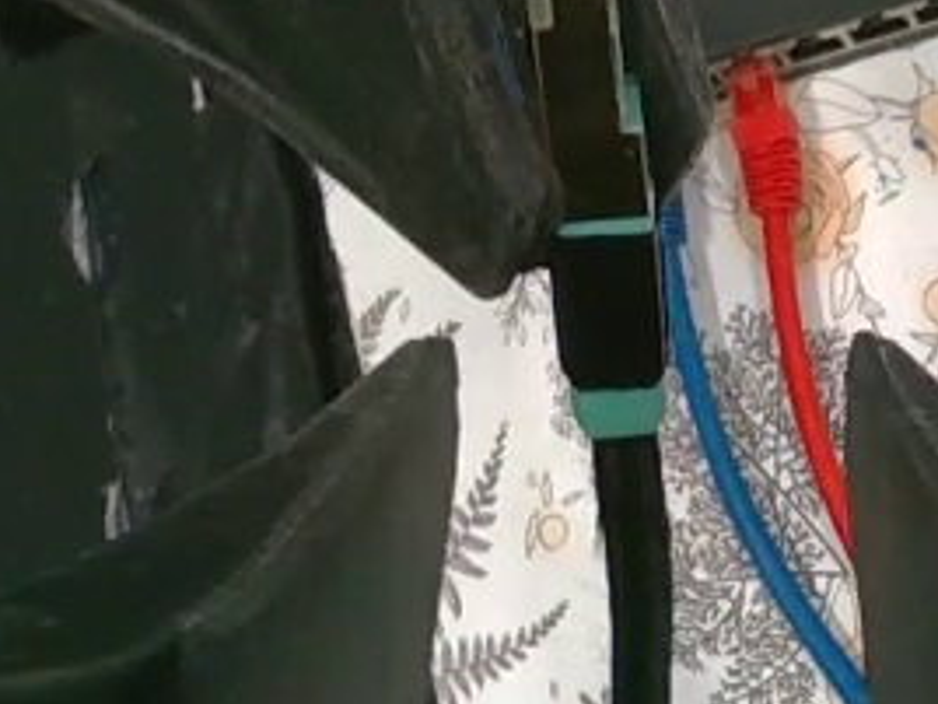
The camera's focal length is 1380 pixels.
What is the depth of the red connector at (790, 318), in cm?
29.2
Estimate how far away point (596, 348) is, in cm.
11.3
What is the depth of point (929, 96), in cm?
30.1
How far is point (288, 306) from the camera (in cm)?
35.3
